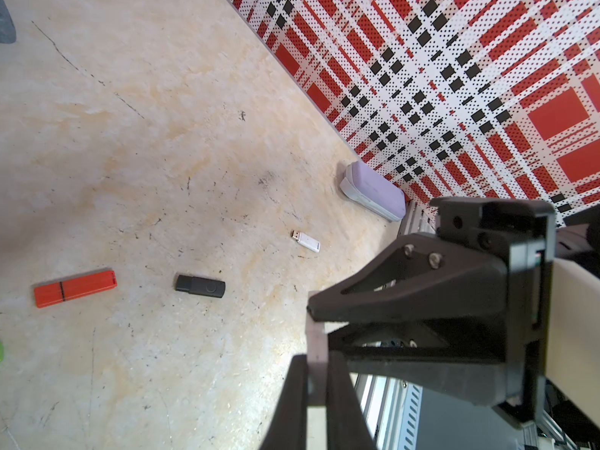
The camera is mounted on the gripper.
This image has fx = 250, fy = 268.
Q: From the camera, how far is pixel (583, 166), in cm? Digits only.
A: 48.6
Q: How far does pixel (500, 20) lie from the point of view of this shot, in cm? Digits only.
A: 43.0
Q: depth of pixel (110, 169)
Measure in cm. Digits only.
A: 30.8
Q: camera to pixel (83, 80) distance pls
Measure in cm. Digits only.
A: 32.8
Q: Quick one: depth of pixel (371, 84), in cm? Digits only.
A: 59.0
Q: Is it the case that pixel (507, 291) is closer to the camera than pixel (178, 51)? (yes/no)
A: yes
